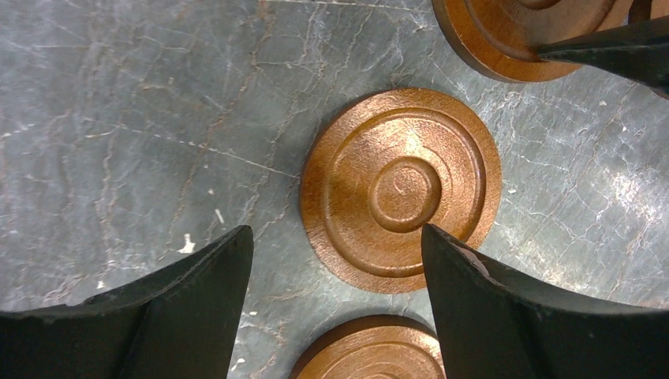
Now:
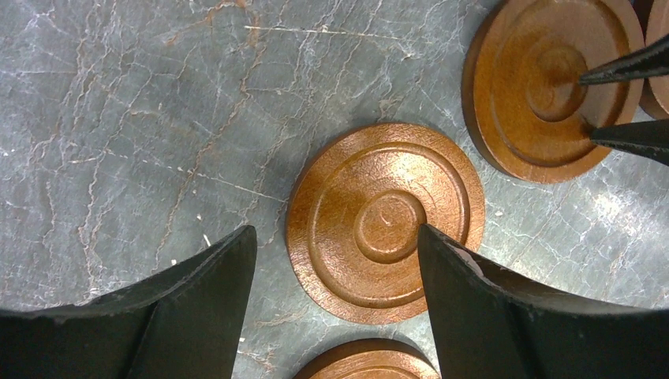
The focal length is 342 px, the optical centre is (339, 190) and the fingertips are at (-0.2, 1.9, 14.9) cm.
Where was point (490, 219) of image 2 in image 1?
[503, 197]
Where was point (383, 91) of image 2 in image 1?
[395, 65]
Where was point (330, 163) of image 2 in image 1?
[339, 133]
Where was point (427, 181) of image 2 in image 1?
[439, 147]
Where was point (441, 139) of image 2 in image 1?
[452, 102]
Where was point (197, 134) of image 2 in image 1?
[208, 109]
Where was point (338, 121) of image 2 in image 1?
[349, 96]
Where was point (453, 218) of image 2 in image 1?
[468, 183]
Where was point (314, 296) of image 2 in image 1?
[332, 268]
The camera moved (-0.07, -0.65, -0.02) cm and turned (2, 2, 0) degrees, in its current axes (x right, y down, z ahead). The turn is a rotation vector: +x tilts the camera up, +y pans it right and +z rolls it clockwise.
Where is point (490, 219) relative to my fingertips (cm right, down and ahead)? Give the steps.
In image 1: (503, 197)
Lens distortion: small, but there's too little parallax to triangulate reliably
Depth by eye ≈ 20.4 cm
Right of the camera = (x - centre x) · depth / focal length = (490 - 339) · 20.4 / 342 = 9.0 cm
Down from the camera = (y - centre y) · depth / focal length = (219 - 190) · 20.4 / 342 = 1.7 cm
Offset = (right, down, depth) - fingertips = (9.0, 1.7, 20.4) - (-0.2, 1.9, 14.9) = (9.2, -0.2, 5.5) cm
Between the fingers? no
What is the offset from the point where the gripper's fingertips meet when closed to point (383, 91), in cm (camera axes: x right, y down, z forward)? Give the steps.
In image 1: (395, 65)
Lens distortion: small, but there's too little parallax to triangulate reliably
Depth by eye ≈ 17.3 cm
Right of the camera = (x - centre x) · depth / focal length = (383 - 339) · 17.3 / 342 = 2.2 cm
Down from the camera = (y - centre y) · depth / focal length = (91 - 190) · 17.3 / 342 = -5.0 cm
Offset = (right, down, depth) - fingertips = (2.2, -5.0, 17.3) - (-0.2, 1.9, 14.9) = (2.4, -6.9, 2.4) cm
Between the fingers? no
